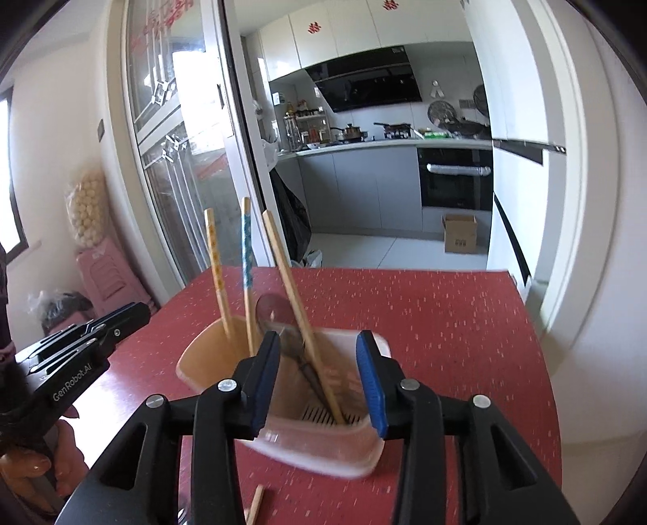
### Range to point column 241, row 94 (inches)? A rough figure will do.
Roughly 18 inches.

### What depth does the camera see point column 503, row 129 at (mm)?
Close to 585 millimeters.

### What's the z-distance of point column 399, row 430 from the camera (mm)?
It's about 64 millimeters away.

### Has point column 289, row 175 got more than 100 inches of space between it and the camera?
No.

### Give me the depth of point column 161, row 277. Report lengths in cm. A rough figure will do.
It's about 105 centimeters away.

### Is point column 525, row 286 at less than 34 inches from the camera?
Yes.

